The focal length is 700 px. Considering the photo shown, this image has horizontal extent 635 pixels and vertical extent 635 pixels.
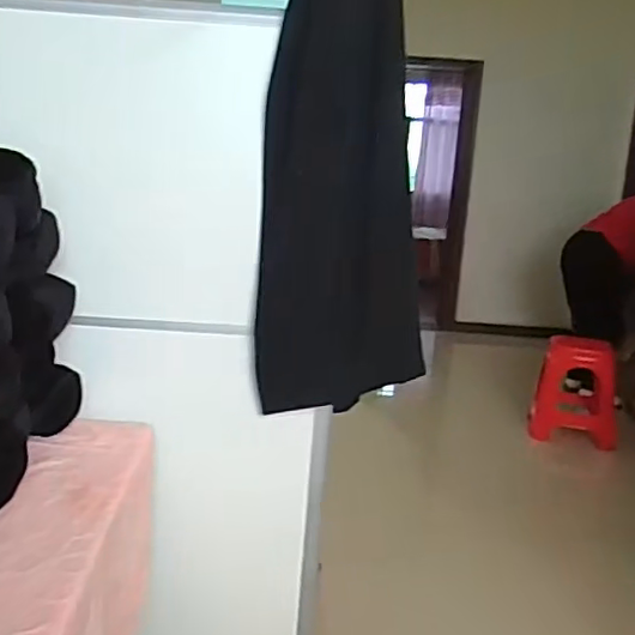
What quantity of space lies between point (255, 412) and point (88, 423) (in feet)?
0.928

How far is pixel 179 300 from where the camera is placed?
1185 mm

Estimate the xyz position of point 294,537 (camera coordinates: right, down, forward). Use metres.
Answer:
(-0.043, 0.389, 1.269)

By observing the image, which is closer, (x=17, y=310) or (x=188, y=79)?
(x=17, y=310)

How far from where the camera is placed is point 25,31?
1.019 m

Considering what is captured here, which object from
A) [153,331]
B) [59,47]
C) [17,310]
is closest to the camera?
[17,310]

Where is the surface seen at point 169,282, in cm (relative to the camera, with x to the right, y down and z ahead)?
(-25.1, -6.0, 117.8)

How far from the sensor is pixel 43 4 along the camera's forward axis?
1035 mm

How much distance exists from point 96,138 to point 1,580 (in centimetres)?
67.5

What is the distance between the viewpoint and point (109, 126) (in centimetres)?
109.6

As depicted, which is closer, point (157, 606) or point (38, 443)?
point (38, 443)

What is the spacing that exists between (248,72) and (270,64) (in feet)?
0.120

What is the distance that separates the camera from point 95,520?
86.1 centimetres

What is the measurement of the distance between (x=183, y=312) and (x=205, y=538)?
0.408m

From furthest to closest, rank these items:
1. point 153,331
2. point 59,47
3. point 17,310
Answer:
point 153,331
point 59,47
point 17,310

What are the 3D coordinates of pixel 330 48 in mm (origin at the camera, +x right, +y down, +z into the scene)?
(19, -404, 1047)

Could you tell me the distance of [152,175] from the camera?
113.0 cm

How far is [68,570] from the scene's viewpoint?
0.761 m

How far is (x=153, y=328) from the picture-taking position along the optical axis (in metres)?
1.200

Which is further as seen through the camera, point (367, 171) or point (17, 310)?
point (367, 171)

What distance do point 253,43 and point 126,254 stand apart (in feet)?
1.311

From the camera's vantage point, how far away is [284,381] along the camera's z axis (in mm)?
1194

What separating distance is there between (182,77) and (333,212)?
0.324 m
